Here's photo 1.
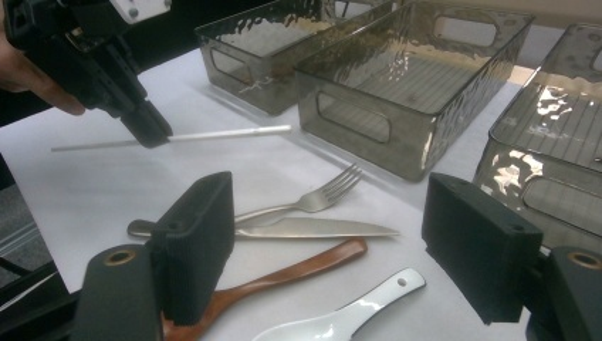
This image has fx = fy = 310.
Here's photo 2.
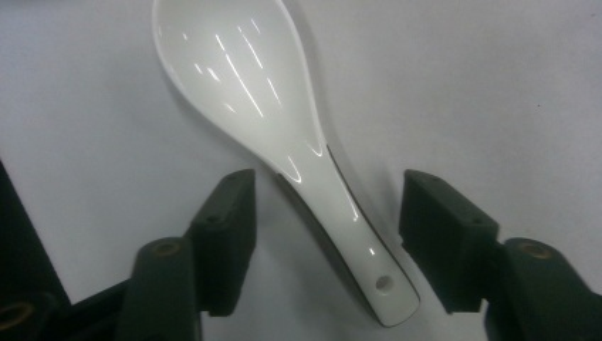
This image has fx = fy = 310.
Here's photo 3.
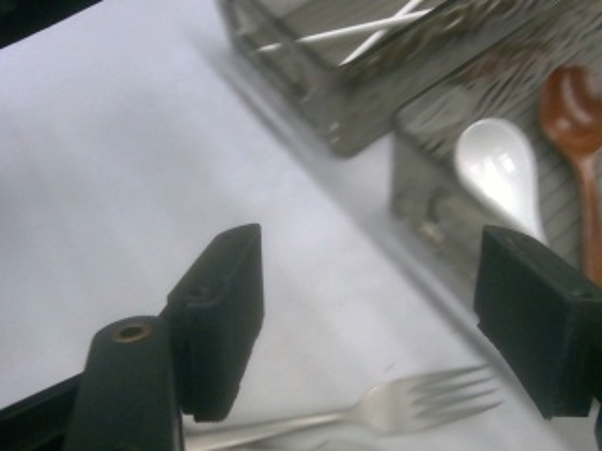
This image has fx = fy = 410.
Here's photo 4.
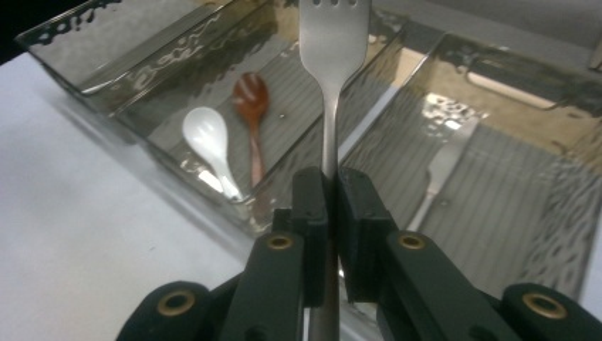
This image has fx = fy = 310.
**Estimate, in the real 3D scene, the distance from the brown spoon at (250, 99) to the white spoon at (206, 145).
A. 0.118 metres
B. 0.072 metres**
B. 0.072 metres

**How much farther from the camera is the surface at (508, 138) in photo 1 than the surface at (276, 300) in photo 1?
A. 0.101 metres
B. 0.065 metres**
A. 0.101 metres

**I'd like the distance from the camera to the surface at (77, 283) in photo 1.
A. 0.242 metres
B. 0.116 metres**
A. 0.242 metres

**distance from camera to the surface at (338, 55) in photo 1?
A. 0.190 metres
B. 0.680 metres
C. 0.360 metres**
C. 0.360 metres

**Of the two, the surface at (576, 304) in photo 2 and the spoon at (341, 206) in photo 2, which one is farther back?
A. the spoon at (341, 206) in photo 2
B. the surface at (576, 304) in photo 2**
A. the spoon at (341, 206) in photo 2

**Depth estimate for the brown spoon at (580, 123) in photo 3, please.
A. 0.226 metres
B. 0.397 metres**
A. 0.226 metres

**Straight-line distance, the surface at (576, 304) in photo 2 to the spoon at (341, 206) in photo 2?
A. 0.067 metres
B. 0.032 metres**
A. 0.067 metres

